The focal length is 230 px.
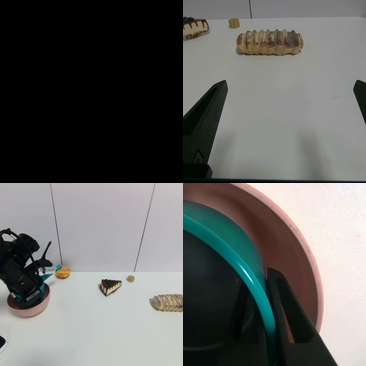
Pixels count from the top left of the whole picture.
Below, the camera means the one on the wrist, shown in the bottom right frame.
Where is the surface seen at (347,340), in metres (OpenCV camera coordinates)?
(0.066, 0.061, 0.218)

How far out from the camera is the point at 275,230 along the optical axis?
0.138 meters

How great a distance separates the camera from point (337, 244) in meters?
0.190

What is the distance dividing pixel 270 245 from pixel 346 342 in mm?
135

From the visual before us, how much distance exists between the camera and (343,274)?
0.649ft

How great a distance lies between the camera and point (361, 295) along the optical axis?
0.666 feet

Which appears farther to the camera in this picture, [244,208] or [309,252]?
[309,252]

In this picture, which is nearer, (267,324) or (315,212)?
(267,324)

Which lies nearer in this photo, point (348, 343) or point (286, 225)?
point (286, 225)

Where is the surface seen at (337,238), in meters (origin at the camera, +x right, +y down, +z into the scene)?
(0.049, -0.028, 0.189)

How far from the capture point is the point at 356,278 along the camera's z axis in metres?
0.198

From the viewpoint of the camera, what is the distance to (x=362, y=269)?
19.6cm

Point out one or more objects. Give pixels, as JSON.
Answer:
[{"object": "bowl", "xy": [294, 229]}]

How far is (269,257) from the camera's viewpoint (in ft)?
0.442

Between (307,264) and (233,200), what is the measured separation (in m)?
0.070

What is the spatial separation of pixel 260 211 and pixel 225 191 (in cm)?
2.4

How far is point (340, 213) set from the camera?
182 millimetres

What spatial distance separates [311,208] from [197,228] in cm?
14.2
